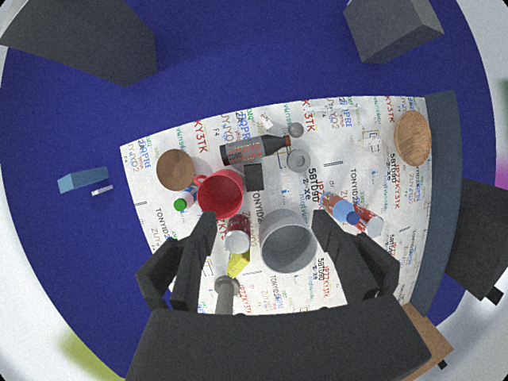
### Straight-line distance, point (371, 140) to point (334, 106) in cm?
15.0

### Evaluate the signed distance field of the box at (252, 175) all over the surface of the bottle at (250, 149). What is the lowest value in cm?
1.1

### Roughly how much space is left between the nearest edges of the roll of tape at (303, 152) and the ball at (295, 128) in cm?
3.0

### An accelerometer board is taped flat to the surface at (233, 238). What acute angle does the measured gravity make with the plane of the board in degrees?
90

